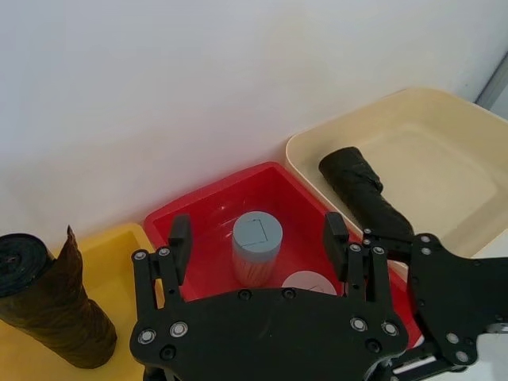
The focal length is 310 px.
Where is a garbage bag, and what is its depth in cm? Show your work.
Pixel: (365, 194)
Opposite edges: (349, 210), (383, 186)
Size in the image = √((383 − 349)² + (210 − 186)²) = 42 px
Real size ≈ 5.9 cm
Distance = focal length × real size ÷ size in the image = 310 × 5.9 ÷ 42 = 43.5 cm
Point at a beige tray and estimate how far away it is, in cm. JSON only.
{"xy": [444, 159], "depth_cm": 53.1}
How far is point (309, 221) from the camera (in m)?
0.378
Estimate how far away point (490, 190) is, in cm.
48.5
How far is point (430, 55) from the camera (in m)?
0.513
